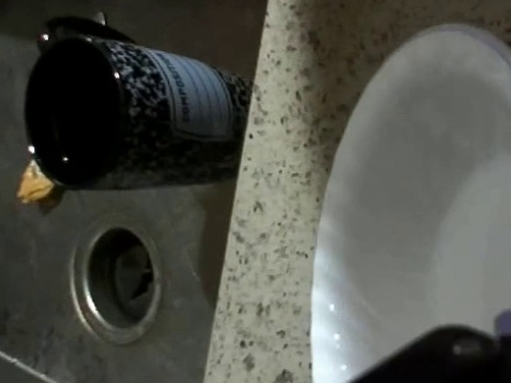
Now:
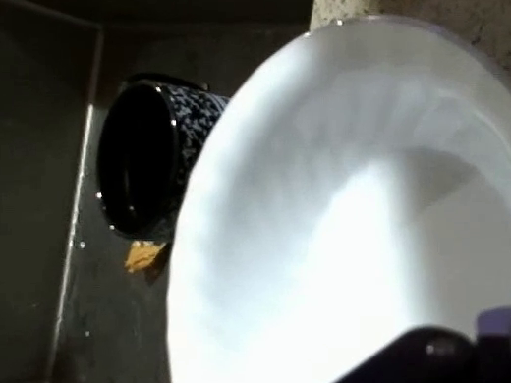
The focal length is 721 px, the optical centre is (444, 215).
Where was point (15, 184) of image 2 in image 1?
out of view
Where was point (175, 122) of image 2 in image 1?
[119, 81]
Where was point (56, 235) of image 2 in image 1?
out of view
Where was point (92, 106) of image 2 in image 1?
out of view
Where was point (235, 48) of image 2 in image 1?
out of view
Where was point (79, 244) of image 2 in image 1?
out of view
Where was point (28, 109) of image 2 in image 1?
out of view
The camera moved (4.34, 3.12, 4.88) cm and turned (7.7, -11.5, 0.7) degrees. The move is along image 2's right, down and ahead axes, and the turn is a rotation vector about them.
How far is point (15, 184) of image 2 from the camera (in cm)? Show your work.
In image 1: out of view, so can't triangulate
Depth ≈ 70.3 cm
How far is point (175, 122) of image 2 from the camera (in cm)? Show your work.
In image 1: (119, 81)
Lens distortion: small
Without the rotation = (119, 81) rotated by (-7.7, 11.5, -0.7) degrees = (283, 188)
Shift in x = 283 − 175 = 108 px
Pixels from centre = 283 − 444 = -161 px
Depth = (focal length × move right − pixels from centre × move ahead) / shift = (721 × 4.34 − (-161) × 4.88) / 108 = (3129.14 − (-785.68)) / 108 = 3914.82 / 108 = 36.2 cm
